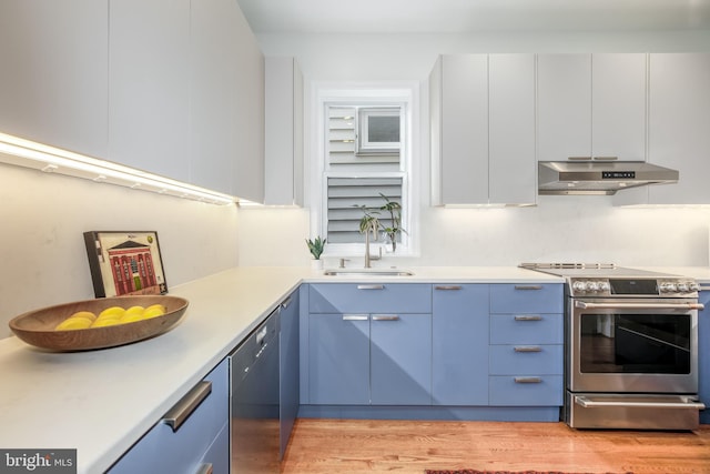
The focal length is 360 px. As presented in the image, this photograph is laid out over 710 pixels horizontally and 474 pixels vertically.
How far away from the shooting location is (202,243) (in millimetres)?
2322

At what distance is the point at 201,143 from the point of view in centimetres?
156

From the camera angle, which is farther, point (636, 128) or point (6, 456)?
point (636, 128)

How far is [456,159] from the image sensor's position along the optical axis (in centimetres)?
257

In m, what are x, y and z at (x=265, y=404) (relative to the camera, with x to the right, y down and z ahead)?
(-0.36, 0.67, 1.45)

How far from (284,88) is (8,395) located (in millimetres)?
2361

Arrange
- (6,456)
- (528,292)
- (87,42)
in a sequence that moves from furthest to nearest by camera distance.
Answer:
1. (528,292)
2. (87,42)
3. (6,456)

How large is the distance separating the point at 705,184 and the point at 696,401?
1462mm

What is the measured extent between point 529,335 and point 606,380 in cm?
50

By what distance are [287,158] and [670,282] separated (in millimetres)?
2580

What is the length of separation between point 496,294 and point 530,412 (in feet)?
2.63

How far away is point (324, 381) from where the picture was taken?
229 cm

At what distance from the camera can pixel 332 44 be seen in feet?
9.57

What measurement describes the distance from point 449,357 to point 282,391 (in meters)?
1.08

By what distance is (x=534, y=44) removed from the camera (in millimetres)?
2930

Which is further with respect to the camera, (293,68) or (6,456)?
(293,68)

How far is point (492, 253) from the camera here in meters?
2.92

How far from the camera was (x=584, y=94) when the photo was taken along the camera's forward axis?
8.37ft

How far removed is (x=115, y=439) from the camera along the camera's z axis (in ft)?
1.81

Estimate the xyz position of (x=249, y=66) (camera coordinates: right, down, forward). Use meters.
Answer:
(-0.65, -1.05, 2.22)

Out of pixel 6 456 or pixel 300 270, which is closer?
pixel 6 456

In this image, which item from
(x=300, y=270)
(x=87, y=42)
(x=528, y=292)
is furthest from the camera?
(x=300, y=270)

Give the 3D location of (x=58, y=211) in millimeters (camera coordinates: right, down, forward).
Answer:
(-1017, -87, 1239)
